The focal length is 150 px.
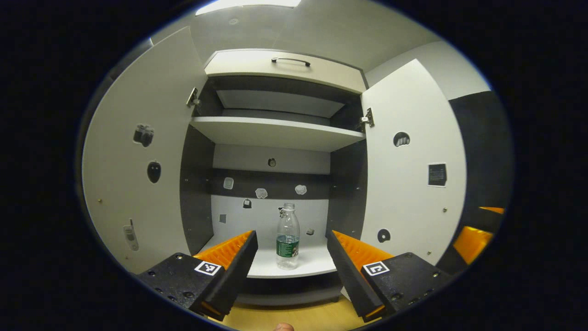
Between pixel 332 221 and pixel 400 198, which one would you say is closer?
pixel 400 198

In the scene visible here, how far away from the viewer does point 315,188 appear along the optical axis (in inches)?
22.93

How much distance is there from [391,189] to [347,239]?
19.9 cm

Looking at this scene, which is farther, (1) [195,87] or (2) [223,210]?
(2) [223,210]

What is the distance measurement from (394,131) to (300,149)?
376 mm

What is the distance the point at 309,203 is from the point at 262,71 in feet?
1.78

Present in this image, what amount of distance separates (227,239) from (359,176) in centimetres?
55.1

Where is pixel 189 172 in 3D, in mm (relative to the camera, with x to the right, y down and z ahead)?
(-272, 14, 315)

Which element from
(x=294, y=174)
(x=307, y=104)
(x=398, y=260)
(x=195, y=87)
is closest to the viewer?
(x=398, y=260)

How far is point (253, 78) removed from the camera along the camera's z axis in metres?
0.31

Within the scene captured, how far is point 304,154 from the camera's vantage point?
59.0 centimetres

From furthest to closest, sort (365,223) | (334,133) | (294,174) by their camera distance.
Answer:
(294,174)
(334,133)
(365,223)

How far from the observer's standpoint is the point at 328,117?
1.875 feet

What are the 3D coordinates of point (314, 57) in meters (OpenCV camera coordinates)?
(0.065, -0.388, 0.330)

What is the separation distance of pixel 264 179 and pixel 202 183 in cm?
23.1

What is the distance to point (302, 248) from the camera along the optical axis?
1.515 feet

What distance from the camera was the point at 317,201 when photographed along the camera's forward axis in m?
0.58

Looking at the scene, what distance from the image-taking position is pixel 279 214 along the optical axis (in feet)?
1.78

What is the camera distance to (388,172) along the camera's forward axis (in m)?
0.26

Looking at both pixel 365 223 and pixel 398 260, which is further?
pixel 365 223

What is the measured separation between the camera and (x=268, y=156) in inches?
22.08

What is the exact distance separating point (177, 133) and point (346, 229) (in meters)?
0.55

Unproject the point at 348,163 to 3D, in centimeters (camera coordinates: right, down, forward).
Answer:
(18.1, -1.5, 46.5)
